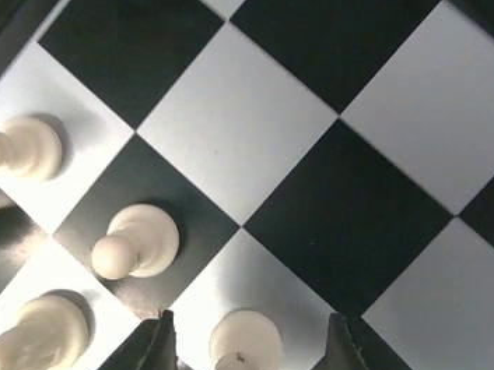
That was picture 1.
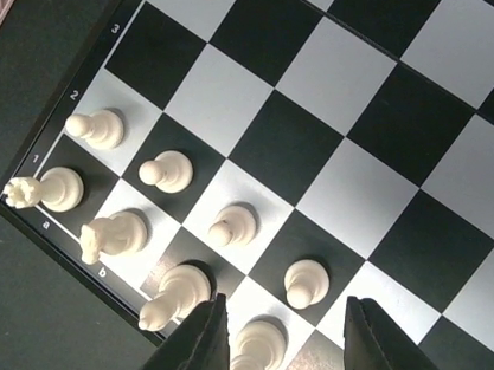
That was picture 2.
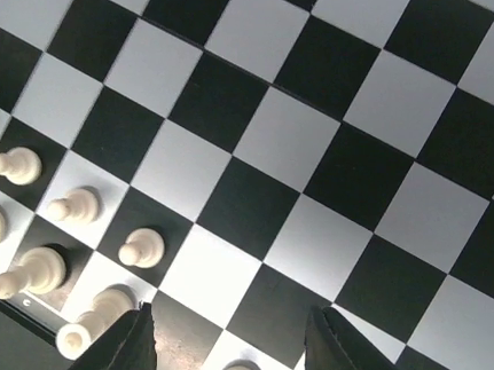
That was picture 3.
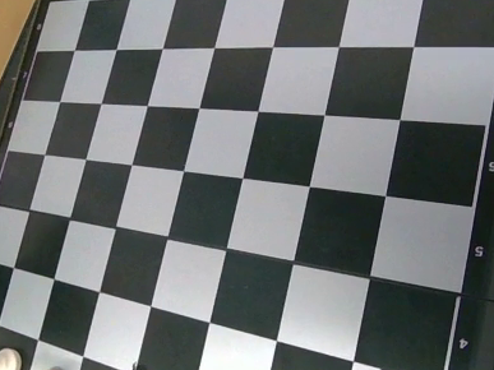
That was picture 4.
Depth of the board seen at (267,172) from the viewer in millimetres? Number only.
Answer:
218
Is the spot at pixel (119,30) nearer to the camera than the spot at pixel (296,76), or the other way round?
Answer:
spot at pixel (296,76)
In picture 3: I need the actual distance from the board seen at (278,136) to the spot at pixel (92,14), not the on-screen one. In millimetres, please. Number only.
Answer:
96
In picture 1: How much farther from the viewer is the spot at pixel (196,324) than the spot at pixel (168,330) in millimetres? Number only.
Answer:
32
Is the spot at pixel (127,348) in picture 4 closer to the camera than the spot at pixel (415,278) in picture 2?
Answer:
no
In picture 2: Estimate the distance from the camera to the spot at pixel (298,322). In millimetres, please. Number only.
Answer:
172
